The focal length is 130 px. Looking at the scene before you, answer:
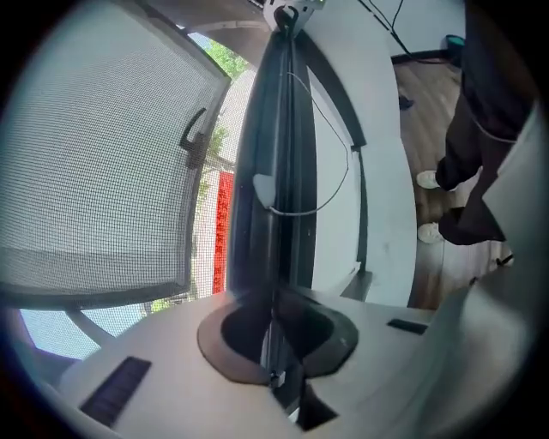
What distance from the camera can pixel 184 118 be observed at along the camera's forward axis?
0.928 feet

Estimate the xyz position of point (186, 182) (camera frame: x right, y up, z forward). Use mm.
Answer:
(-246, 102, 314)

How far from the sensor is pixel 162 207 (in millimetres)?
265

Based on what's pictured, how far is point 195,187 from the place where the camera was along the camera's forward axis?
0.315 meters

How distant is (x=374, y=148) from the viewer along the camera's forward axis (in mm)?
715

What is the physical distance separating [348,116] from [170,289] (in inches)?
43.08

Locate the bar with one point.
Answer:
(275, 172)

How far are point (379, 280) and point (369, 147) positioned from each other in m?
0.894

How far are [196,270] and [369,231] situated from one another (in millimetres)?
899

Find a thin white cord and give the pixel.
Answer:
[334, 194]

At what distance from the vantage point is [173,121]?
0.257m

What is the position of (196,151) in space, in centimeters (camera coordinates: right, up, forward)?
(-22.5, 19.5, 31.6)

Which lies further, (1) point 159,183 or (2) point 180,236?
(2) point 180,236

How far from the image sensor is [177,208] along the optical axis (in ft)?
0.997

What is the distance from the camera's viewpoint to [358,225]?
0.732 meters

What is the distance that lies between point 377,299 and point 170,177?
3.710 feet

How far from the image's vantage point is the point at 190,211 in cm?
30.8

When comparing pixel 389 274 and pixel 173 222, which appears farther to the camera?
pixel 389 274
